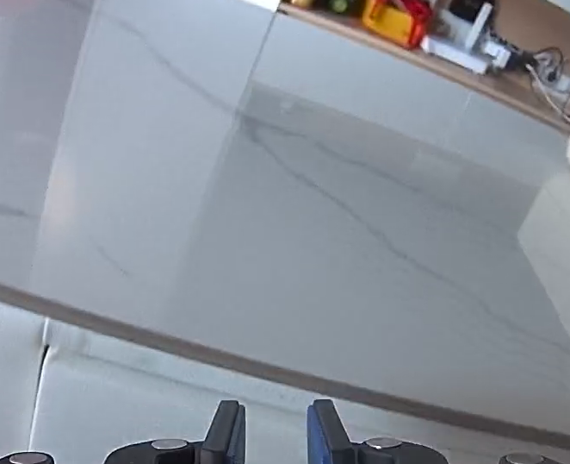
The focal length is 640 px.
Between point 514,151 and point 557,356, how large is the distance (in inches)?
13.55

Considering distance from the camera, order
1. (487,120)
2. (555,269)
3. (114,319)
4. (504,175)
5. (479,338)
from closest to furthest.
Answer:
(114,319) < (479,338) < (555,269) < (504,175) < (487,120)

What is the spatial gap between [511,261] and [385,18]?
56.12 inches

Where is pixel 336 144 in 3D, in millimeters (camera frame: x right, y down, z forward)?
(33, -56, 411)

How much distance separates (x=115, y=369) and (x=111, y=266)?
0.04 metres

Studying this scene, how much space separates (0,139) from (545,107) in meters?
1.81

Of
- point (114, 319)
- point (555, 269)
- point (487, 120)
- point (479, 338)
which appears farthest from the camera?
point (487, 120)

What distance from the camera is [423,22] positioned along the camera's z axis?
166.3 cm

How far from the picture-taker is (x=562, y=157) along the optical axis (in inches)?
26.05

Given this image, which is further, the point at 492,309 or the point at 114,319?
the point at 492,309

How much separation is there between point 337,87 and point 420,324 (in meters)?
0.30

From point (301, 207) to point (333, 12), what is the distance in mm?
1469

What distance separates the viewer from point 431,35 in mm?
1753

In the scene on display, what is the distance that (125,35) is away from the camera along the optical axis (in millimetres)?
446

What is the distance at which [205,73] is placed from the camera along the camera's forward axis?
43.8cm

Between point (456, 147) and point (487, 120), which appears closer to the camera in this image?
point (456, 147)

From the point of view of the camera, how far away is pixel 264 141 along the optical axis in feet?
1.21

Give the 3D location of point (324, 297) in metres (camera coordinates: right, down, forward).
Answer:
(0.016, 0.026, 0.259)

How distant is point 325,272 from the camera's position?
27.5 centimetres

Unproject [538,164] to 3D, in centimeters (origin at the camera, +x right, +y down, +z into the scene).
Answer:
(24.5, -6.7, 58.9)

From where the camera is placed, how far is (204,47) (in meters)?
0.49

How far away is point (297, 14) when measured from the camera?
1.54 meters

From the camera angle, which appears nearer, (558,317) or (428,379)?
(428,379)
